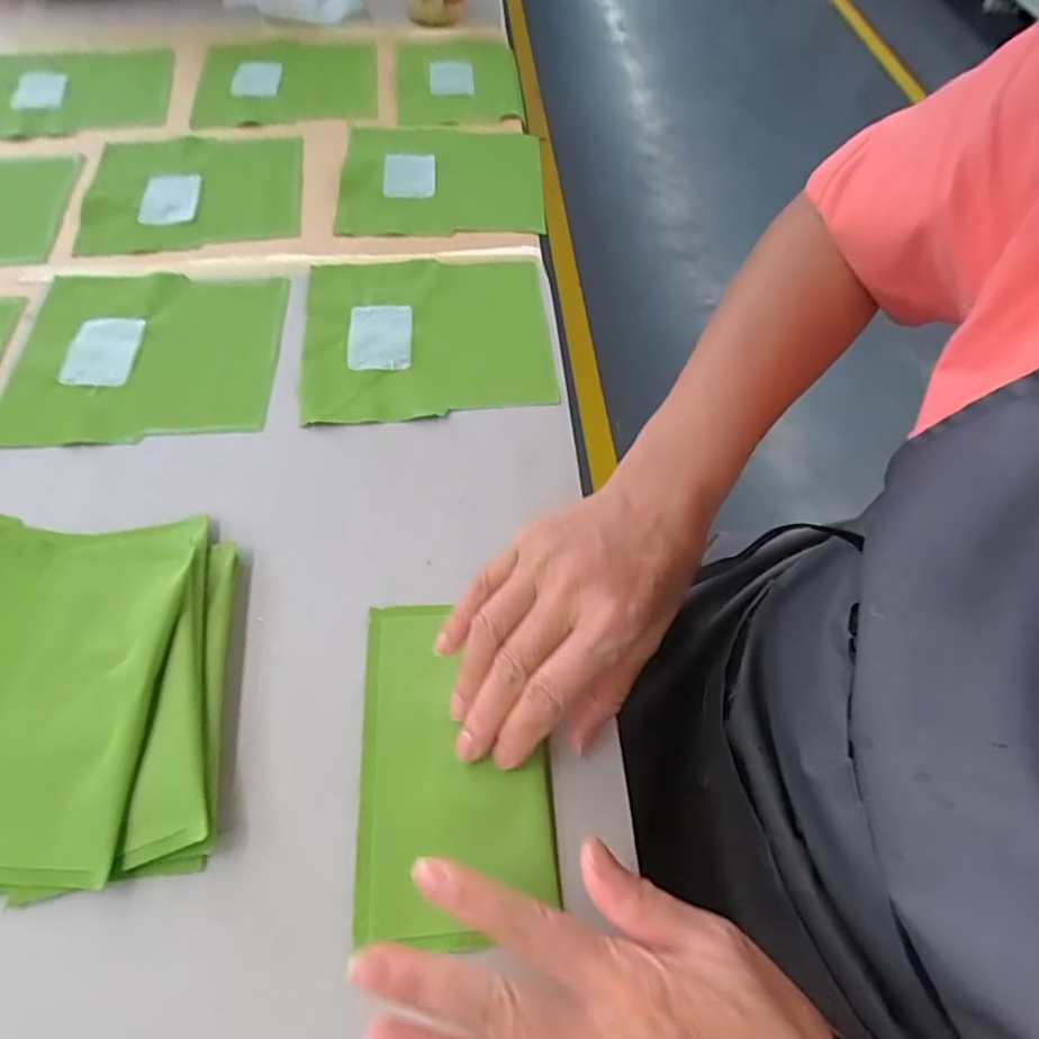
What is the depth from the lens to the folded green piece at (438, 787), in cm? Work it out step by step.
Edge pixels: (447, 605), (431, 950)
Physical span across the view ≈ 16.2 cm
Span in the image = √((447 - 431)² + (950 - 605)²) = 345 px
Focal length ≈ 630 px
Distance from the camera = focal length · physical span / span in the image = 630 · 16.2 / 345 = 29.6 cm
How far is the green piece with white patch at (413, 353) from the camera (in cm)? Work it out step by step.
Edge pixels: (301, 351), (550, 335)
Physical span across the view ≈ 17.3 cm
Span in the image = √((550 - 301)² + (351 - 335)²) = 250 px
Distance from the camera = focal length · physical span / span in the image = 630 · 17.3 / 250 = 43.6 cm
